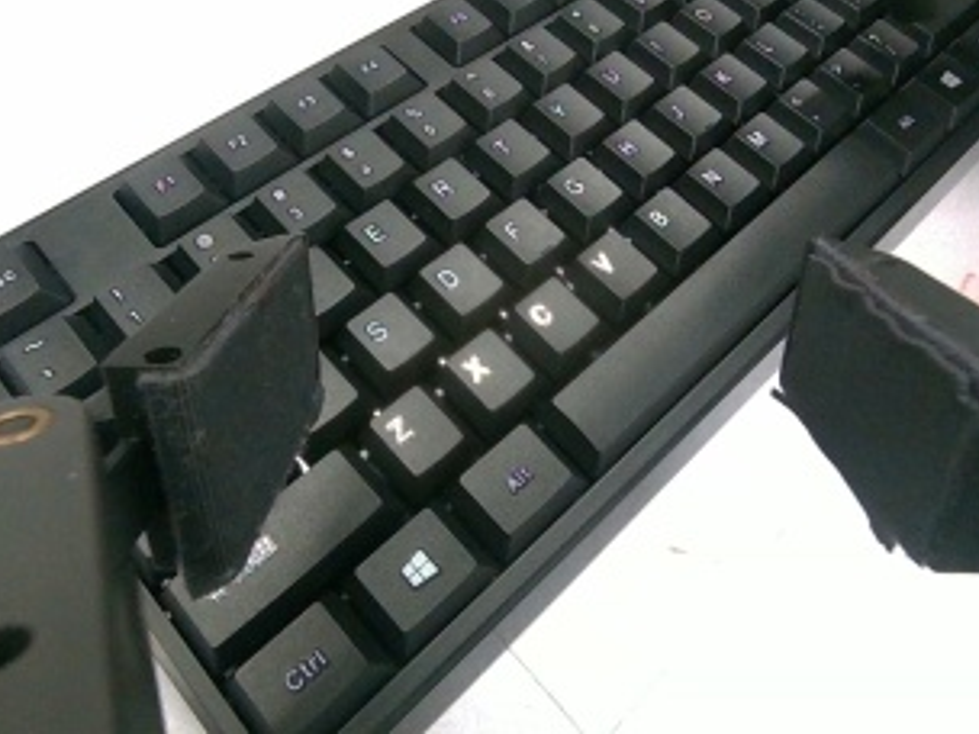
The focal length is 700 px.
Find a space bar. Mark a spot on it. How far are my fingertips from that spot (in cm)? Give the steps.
Where the fingertips would meet: at (536, 317), depth ≈ 10.8 cm
Space bar: at (626, 387), depth ≈ 14.0 cm
Ahead = object depth − fingertip depth = 14.0 − 10.8 = 3.2 cm
Right of the fingertips ≈ 1.9 cm
Down from the fingertips ≈ 1.3 cm
Straight-line distance = √(ahead² + right² + down²) = √(3.2² + 1.9² + 1.3²) = 3.9 cm
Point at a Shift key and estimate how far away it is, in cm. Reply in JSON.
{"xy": [326, 523], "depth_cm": 12.3}
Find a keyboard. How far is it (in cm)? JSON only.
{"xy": [558, 169], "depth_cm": 16.6}
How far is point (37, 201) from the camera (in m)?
0.171
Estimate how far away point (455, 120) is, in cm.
16.5
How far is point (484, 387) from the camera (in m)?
0.136
